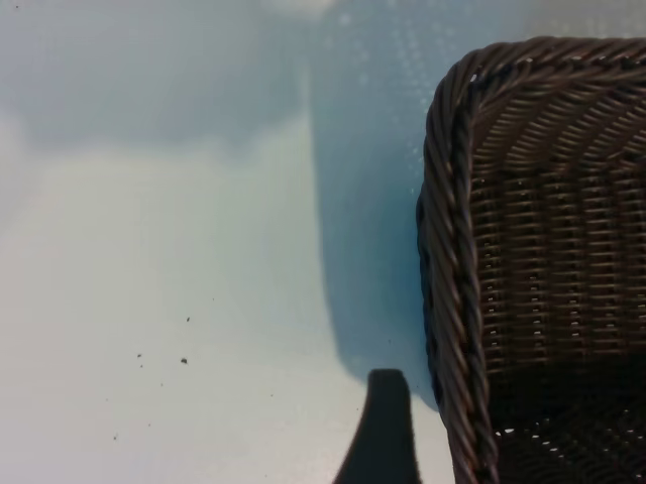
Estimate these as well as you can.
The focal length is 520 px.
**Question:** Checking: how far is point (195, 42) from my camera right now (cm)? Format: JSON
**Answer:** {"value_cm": 29.5}

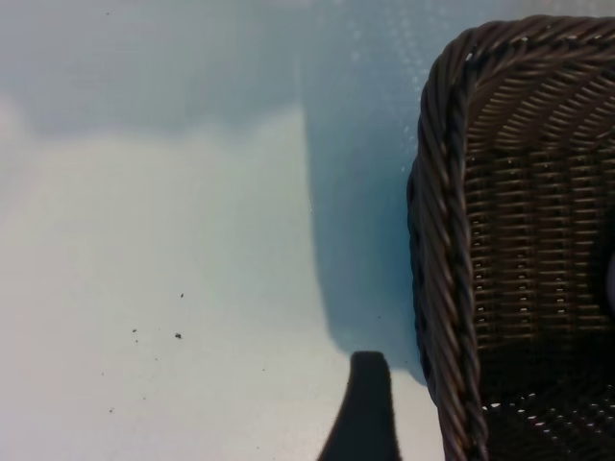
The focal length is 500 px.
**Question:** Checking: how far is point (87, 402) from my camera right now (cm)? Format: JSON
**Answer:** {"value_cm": 26.6}

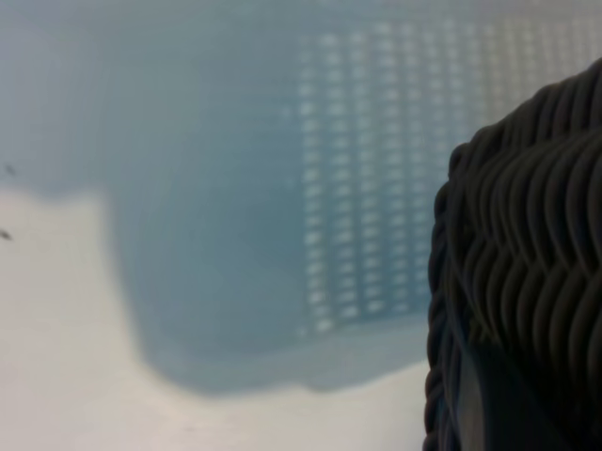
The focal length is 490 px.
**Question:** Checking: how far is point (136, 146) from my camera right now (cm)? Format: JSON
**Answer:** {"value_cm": 19.4}

